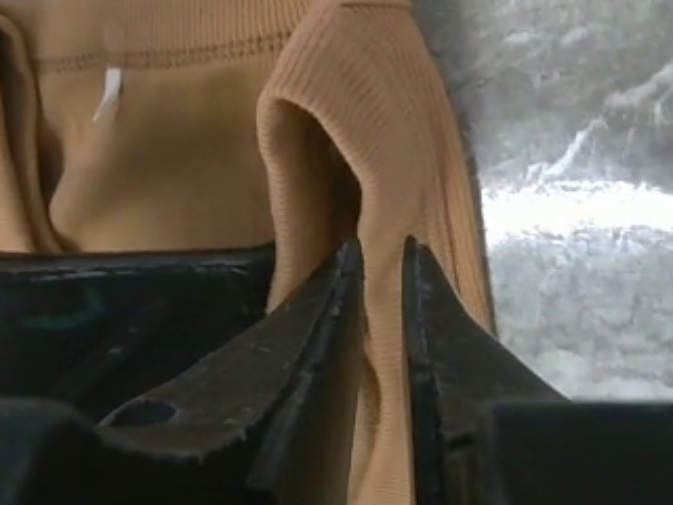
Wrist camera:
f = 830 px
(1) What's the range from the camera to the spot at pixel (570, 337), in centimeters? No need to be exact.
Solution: 19 centimeters.
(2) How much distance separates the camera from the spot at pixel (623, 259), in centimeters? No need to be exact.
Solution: 18 centimeters.
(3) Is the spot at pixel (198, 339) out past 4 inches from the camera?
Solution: Yes.
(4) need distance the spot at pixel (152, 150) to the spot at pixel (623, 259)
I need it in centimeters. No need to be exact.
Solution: 13 centimeters.
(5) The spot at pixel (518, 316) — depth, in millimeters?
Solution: 199 millimeters.
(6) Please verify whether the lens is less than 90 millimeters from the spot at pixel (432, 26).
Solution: No.
